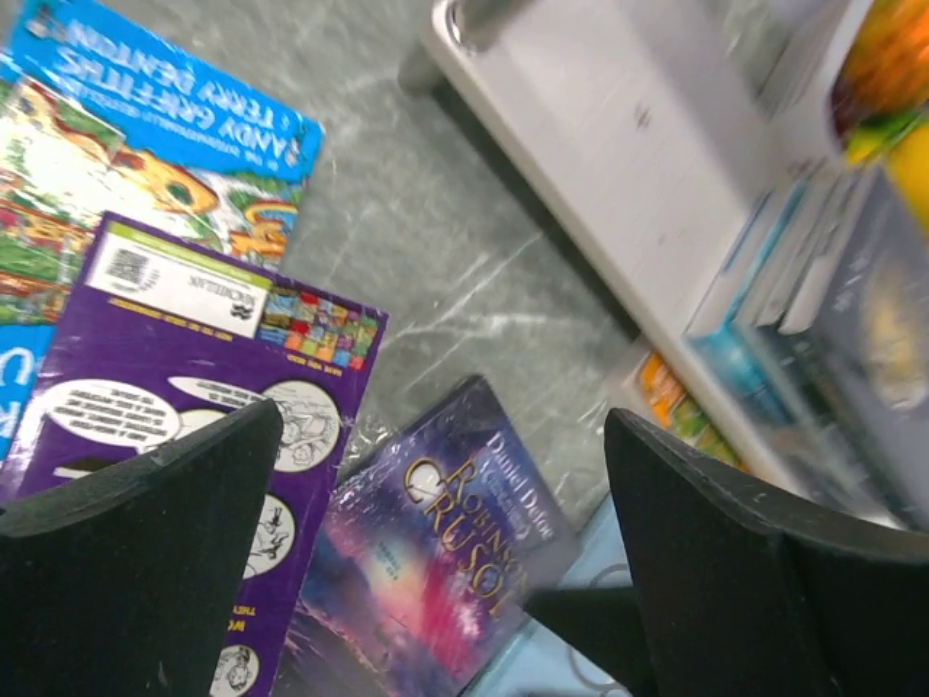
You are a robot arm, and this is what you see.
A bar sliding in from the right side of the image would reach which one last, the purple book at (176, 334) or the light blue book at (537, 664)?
The purple book
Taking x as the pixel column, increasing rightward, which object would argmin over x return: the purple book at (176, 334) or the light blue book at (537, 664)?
The purple book
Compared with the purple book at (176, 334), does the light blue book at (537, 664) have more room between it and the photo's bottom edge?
No
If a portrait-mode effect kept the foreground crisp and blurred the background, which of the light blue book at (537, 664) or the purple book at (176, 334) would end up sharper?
The purple book
